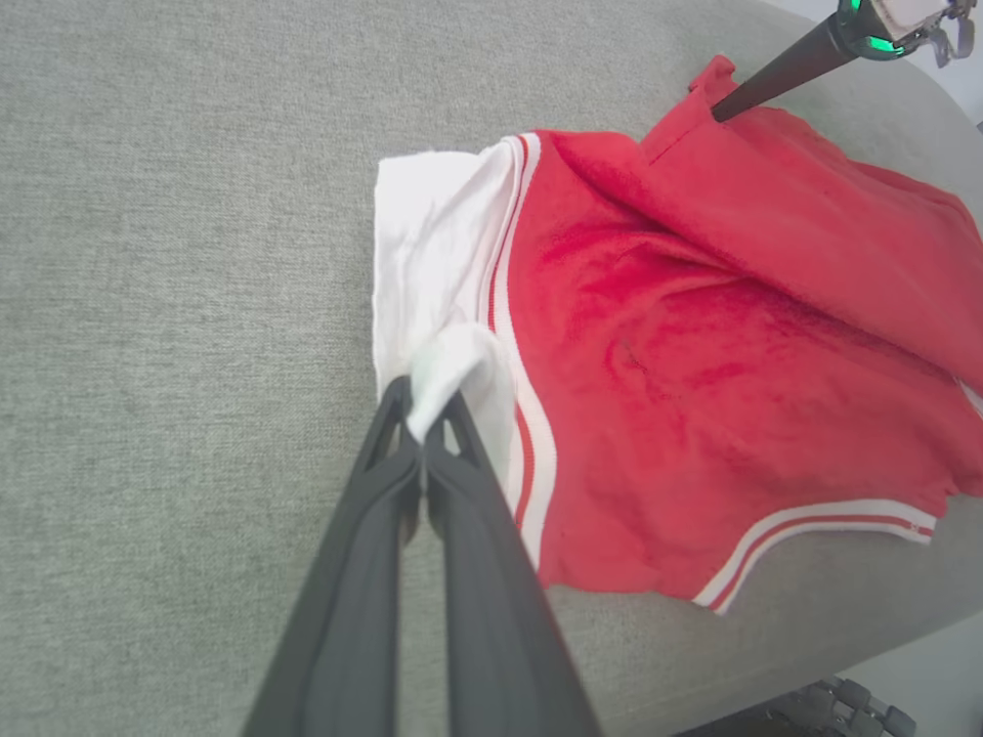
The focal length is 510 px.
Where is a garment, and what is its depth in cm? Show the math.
Location: (789, 370)
Endpoints: (653, 130), (791, 535)
Apparent size = sqrt((791 - 653)^2 + (535 - 130)^2) = 428 px
Real size: about 20.6 cm
Distance = focal length * real size / apparent size = 510 * 20.6 / 428 = 24.5 cm
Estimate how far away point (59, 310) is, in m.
0.15
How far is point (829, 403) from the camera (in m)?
0.23
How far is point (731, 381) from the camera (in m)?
0.23
